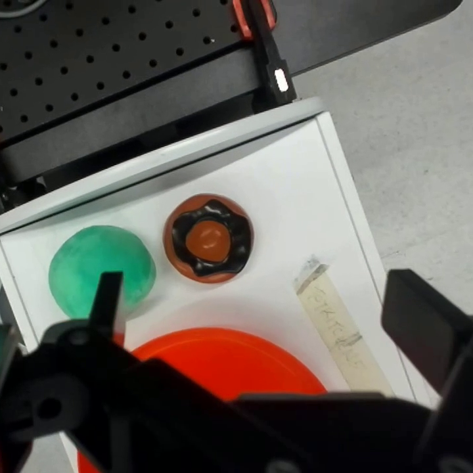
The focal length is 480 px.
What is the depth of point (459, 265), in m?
1.134
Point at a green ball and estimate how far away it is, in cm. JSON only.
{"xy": [90, 257], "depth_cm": 28.9}
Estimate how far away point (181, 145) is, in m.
0.284
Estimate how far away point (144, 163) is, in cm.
28.4
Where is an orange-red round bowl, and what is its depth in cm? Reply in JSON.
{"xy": [222, 362], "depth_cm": 32.9}
